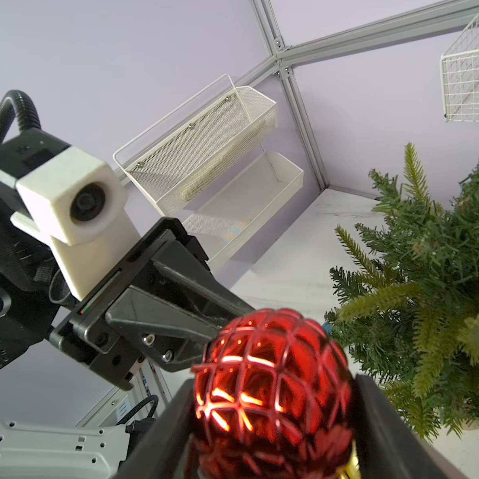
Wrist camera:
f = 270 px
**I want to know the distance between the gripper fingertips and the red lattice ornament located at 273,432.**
1.1 in.

